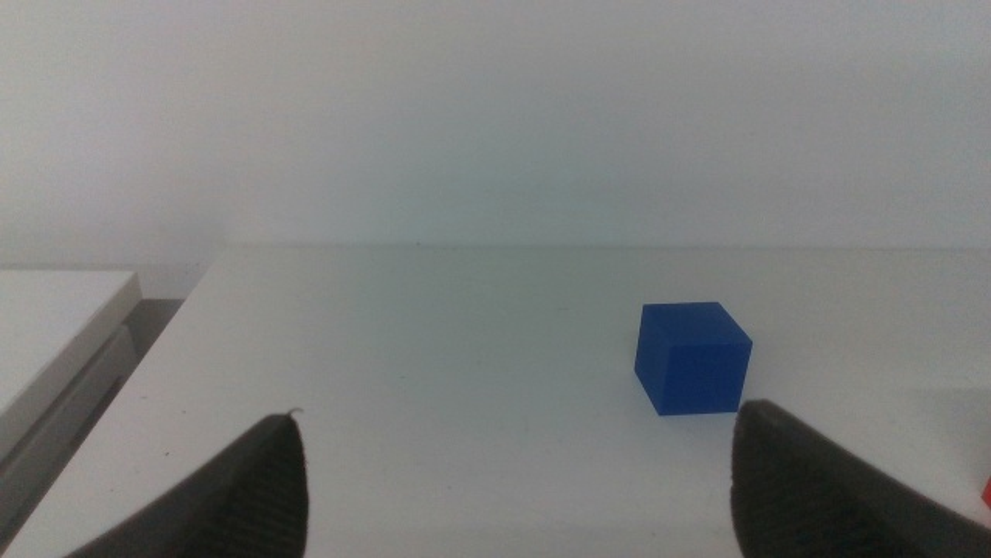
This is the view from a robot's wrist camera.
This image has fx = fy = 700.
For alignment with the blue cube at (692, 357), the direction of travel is right.
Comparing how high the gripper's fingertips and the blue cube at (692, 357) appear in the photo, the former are lower.
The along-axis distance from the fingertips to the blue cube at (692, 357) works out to 10.6 inches.
